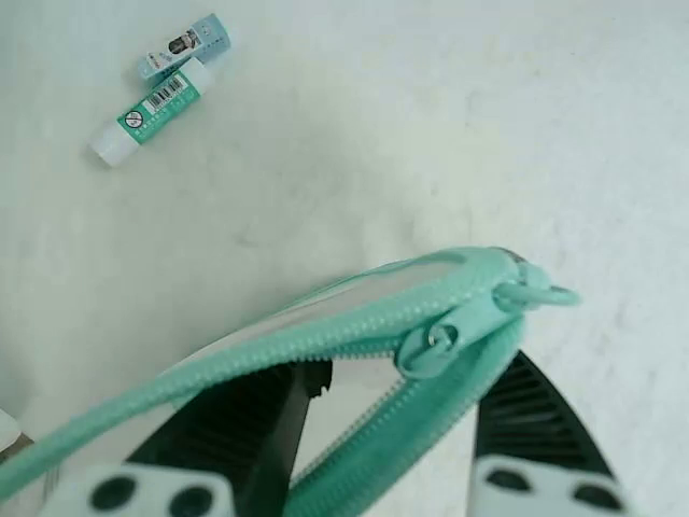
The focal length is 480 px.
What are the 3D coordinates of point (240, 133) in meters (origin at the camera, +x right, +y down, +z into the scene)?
(-0.069, -0.075, 0.291)

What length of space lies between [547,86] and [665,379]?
7.59 inches

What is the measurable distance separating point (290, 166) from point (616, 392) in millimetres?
239

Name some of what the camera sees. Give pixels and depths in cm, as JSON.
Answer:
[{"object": "small blue tube", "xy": [185, 44], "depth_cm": 27.3}, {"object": "glue stick", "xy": [145, 109], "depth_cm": 27.1}]

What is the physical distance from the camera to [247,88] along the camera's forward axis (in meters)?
0.292

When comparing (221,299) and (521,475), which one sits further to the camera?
(221,299)

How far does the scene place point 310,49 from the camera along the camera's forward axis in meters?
0.295

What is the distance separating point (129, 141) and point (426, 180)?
17.4 cm

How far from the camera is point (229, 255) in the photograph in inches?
11.29

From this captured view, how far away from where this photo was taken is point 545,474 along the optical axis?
8.0cm

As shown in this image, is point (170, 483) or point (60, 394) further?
point (60, 394)

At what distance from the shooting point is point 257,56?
0.293 m

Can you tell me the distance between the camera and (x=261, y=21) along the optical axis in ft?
0.965

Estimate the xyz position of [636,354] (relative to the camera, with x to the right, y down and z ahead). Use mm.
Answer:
(170, 58, 295)

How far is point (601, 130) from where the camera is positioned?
0.301m

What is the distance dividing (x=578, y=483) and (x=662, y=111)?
0.990 feet

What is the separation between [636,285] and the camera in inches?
11.70
